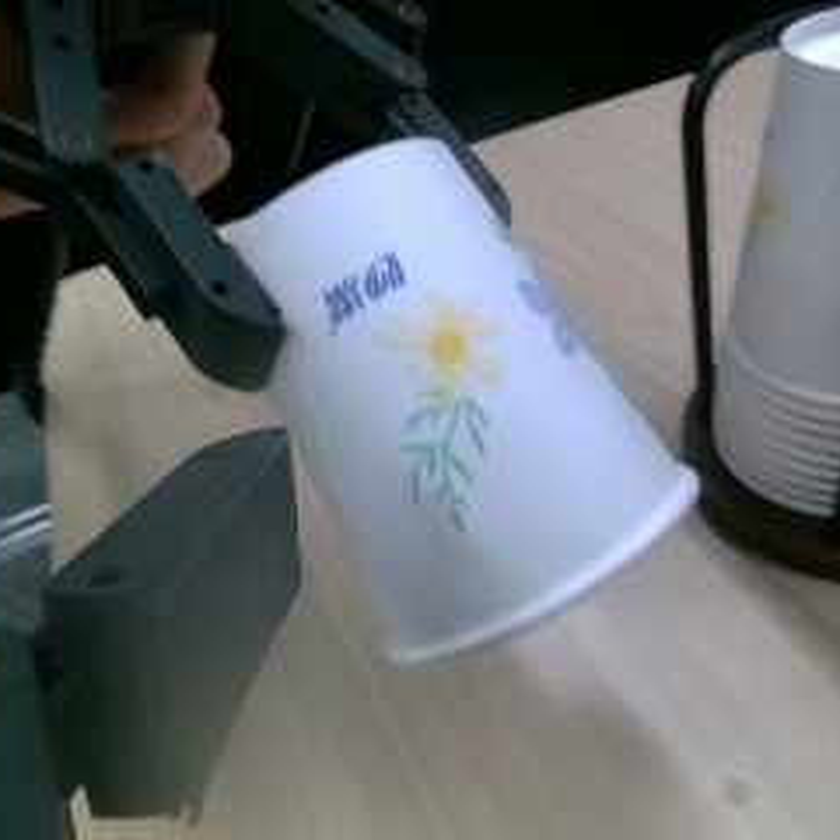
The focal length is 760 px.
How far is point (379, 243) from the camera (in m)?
0.127
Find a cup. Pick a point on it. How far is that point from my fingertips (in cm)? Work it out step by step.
Where the fingertips would meet: at (583, 463), depth ≈ 11.2 cm
Cup: at (495, 474), depth ≈ 12.3 cm
Ahead = object depth - fingertip depth = 12.3 - 11.2 = 1.1 cm
Right of the fingertips ≈ -1.3 cm
Down from the fingertips ≈ 0.2 cm
Total distance = sqrt(ahead^2 + right^2 + down^2) = sqrt(1.1^2 + (-1.3)^2 + 0.2^2) = 1.7 cm
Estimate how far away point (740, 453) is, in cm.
23.3
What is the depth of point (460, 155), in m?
0.169
